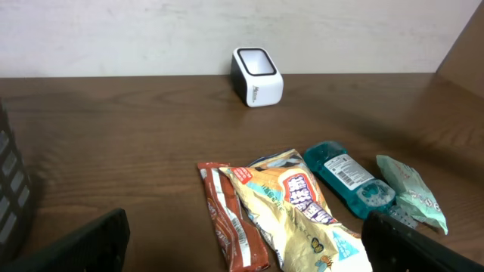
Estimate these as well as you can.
Between the green packet and the cream snack bag at (x=316, y=246), the more distant from the lens is the green packet.
The teal Listerine bottle sits 334 millimetres from the camera.
Based on the photo, the length of the teal Listerine bottle is estimated at 137 millimetres.
